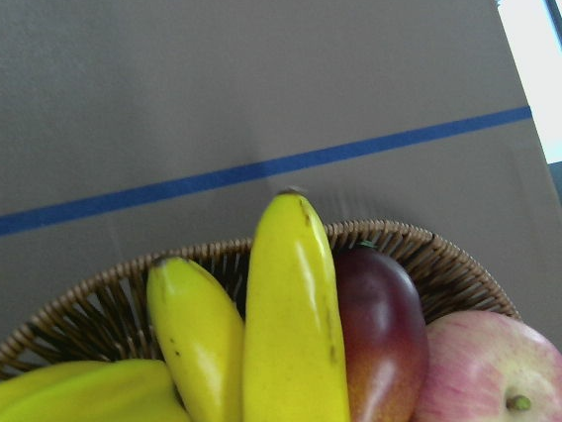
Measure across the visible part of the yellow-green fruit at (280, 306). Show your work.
Physical size ~ 3.6 cm
Edges: (246, 306), (337, 306)
Size in pixels = 337 - 246 = 91 px
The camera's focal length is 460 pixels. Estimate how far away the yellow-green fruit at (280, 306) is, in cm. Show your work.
Distance = focal length * physical size / size in pixels = 460 * 3.6 / 91 = 18.2 cm
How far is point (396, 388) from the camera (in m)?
0.197
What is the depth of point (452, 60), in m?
0.342
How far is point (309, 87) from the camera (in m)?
0.299
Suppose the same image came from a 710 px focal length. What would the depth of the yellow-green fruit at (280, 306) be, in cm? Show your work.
Distance = focal length * physical size / size in pixels = 710 * 3.6 / 91 = 28.1 cm
